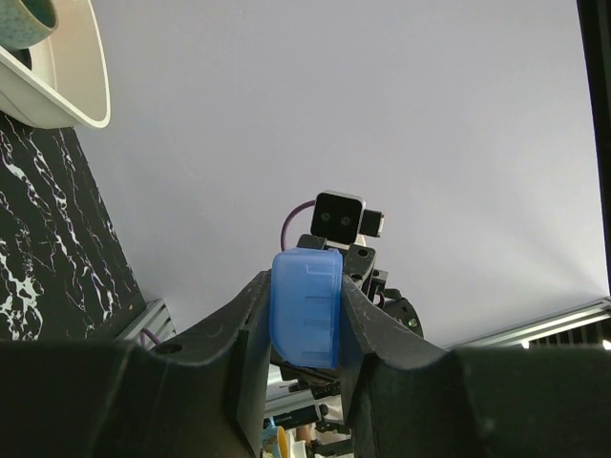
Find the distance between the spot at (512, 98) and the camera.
71.0 centimeters, roughly.

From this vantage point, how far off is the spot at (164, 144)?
70.0 centimeters.

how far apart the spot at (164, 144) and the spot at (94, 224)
About 19.8 centimeters apart.

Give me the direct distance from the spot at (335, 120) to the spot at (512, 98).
Estimated: 34.4 centimeters.

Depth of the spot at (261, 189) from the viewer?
The depth is 73.0 centimeters.

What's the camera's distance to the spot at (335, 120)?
Looks like 70.6 centimeters.

